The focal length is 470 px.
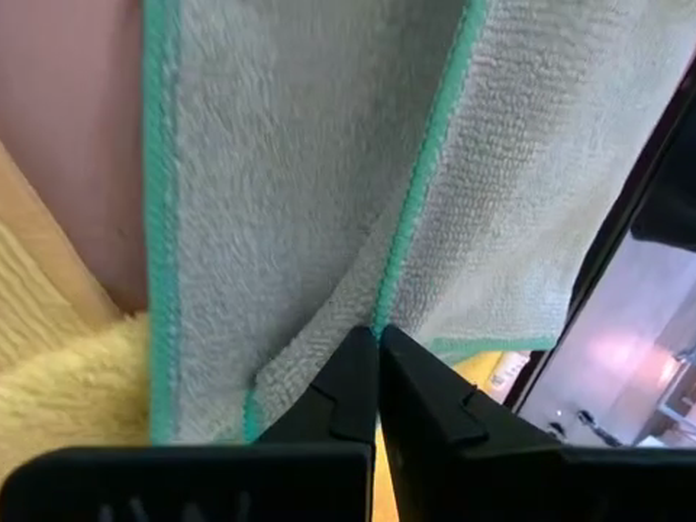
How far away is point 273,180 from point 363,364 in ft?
0.152

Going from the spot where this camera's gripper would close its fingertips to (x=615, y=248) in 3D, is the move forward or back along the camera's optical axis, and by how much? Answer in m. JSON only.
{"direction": "forward", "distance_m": 0.146}

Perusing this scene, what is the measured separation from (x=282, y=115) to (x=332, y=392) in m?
0.058

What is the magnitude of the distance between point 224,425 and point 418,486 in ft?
0.210

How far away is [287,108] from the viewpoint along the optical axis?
3.87 inches

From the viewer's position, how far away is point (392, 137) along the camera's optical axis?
116 mm

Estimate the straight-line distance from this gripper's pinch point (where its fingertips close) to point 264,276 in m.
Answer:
0.031

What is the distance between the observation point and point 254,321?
4.51 inches

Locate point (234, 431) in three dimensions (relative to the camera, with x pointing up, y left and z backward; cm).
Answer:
(-4.5, 3.0, -12.4)

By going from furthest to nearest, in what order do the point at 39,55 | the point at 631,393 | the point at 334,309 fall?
the point at 631,393, the point at 334,309, the point at 39,55

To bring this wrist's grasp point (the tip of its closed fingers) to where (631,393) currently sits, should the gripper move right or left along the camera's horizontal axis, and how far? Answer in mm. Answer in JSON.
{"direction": "right", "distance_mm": 1860}

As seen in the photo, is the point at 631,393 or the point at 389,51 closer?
the point at 389,51

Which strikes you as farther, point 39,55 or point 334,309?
point 334,309

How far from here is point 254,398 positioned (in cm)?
12.2

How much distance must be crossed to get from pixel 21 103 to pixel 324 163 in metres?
0.060

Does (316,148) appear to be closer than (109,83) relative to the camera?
No

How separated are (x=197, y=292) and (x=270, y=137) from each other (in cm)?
3.7

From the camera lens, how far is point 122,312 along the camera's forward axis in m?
0.097

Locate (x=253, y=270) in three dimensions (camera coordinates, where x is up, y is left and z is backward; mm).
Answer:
(-2, 22, -109)

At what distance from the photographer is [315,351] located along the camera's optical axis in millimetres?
119

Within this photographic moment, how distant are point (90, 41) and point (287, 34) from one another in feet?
0.117

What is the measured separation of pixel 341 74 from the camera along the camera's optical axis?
0.103 meters

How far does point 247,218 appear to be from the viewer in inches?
4.03

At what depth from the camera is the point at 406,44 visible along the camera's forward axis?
0.108 meters

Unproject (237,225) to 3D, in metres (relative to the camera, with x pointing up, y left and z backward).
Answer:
(0.008, 0.024, -0.102)

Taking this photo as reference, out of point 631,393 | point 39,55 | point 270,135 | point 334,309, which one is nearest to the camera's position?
point 39,55

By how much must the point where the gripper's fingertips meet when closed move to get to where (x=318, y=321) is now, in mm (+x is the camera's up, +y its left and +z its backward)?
(5, 14, -12)
